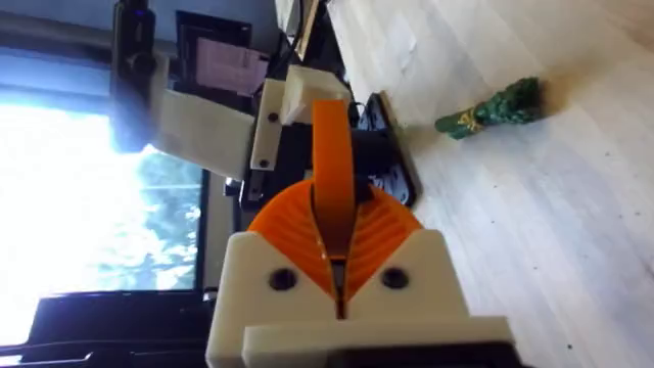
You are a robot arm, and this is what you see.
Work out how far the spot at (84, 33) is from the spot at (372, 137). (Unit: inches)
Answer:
134.6in.
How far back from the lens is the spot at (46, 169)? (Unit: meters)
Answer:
2.872m.
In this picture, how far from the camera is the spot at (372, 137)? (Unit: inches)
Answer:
19.8in.
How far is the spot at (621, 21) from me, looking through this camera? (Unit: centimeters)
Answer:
23.8cm.
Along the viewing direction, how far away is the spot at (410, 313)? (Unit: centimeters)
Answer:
11.7cm.
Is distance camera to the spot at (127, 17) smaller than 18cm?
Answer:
No.
